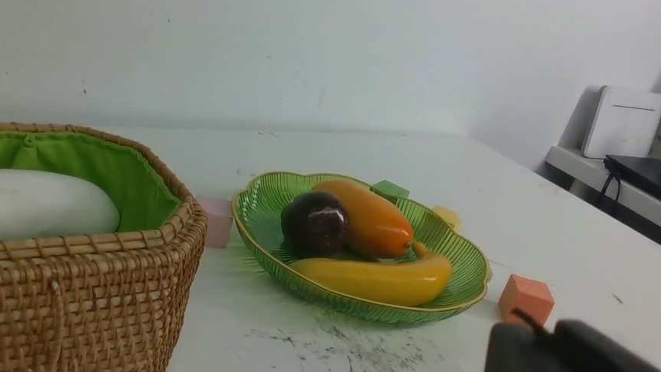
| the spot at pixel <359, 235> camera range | 63.0 centimetres |
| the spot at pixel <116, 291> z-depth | 35.1 centimetres |
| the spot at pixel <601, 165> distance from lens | 137.0 centimetres |
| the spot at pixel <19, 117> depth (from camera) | 79.5 centimetres |
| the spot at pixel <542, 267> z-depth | 76.3 centimetres |
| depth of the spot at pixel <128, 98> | 85.2 centimetres |
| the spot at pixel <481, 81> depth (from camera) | 117.5 centimetres |
